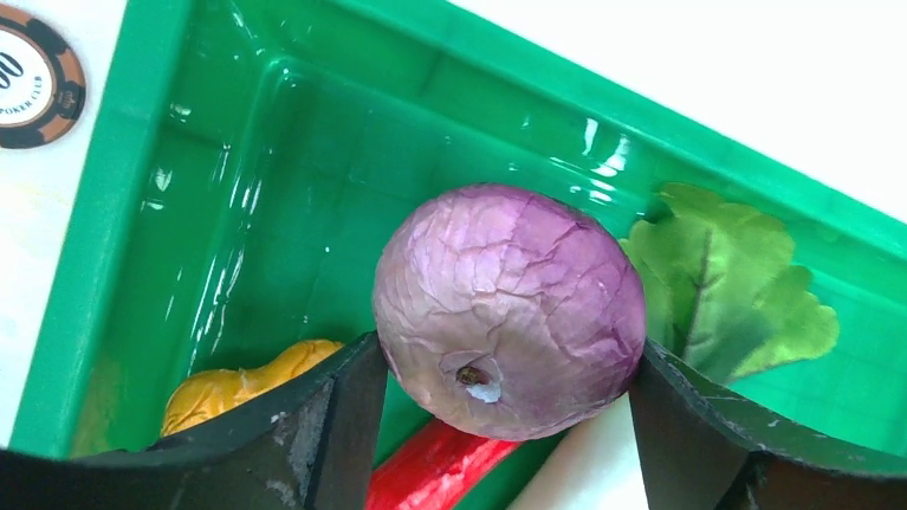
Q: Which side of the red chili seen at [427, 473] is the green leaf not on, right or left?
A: Left.
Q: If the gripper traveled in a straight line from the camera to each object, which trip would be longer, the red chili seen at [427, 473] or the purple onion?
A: The red chili.
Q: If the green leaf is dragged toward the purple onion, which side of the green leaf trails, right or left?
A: Right.
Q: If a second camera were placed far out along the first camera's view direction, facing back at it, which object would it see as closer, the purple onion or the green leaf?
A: The green leaf.
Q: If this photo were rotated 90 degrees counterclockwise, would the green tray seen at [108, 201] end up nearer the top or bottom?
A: Bottom.
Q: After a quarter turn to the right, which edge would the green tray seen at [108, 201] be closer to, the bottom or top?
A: Top.
